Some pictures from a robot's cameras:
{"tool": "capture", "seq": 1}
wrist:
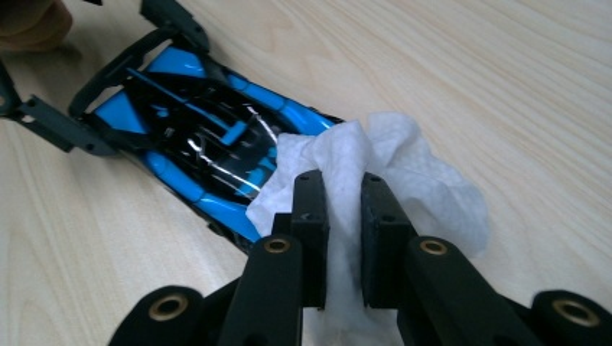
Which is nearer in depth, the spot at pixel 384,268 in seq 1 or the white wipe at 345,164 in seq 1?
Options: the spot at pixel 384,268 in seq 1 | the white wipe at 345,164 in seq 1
the spot at pixel 384,268 in seq 1
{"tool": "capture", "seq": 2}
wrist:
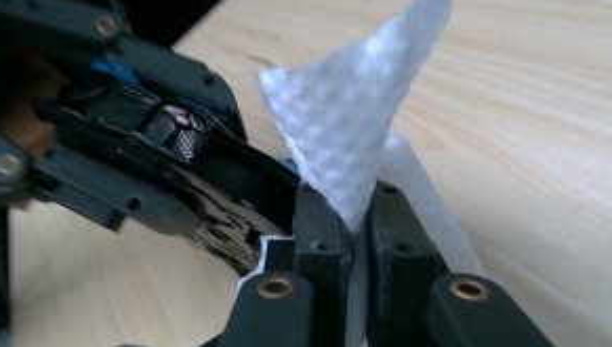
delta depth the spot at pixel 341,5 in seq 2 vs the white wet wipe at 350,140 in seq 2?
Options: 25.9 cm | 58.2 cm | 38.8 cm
25.9 cm
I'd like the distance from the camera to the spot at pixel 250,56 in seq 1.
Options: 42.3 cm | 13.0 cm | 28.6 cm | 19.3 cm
19.3 cm
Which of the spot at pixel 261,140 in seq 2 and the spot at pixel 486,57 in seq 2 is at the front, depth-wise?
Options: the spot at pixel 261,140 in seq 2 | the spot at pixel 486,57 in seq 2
the spot at pixel 486,57 in seq 2
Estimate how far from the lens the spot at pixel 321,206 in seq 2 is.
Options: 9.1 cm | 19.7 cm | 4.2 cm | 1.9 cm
9.1 cm
